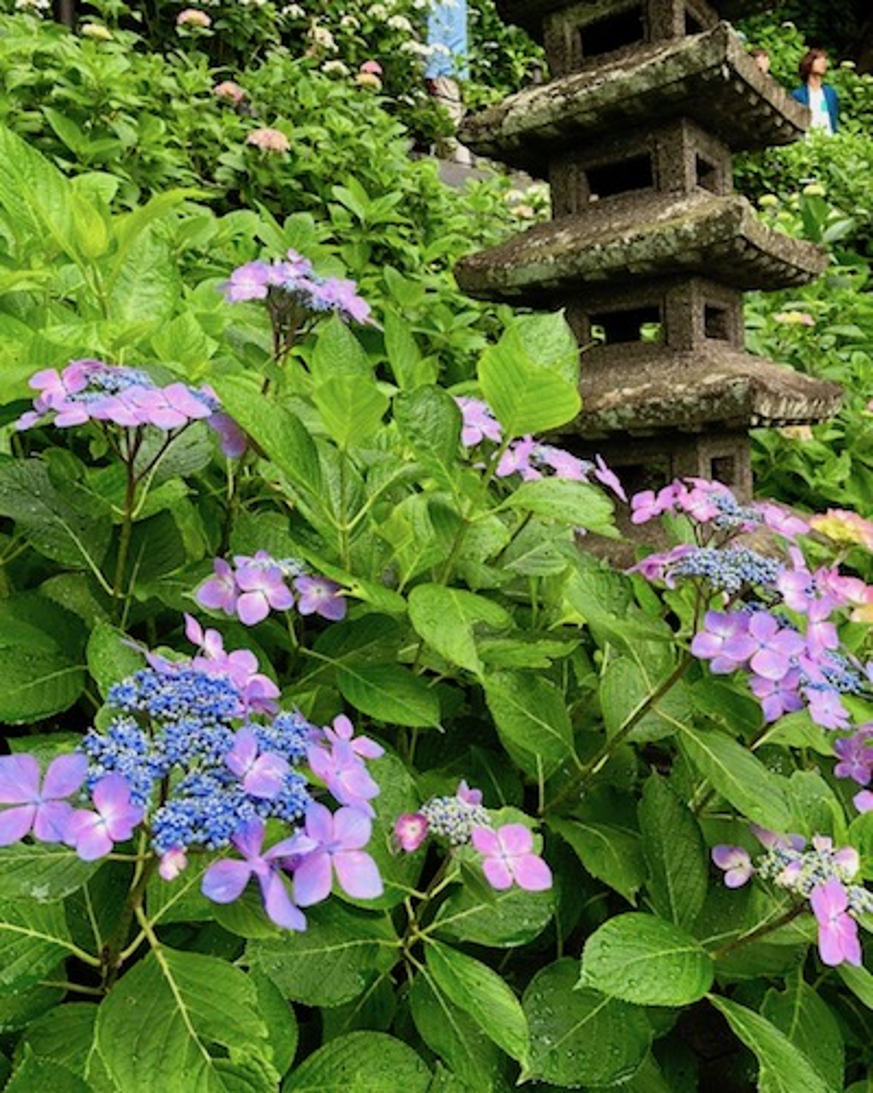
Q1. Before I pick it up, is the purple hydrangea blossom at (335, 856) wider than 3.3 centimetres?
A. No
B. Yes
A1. B

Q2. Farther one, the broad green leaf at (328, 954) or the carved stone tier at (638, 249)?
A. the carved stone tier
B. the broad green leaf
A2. A

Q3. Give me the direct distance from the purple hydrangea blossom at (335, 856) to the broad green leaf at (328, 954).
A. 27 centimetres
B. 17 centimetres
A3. B

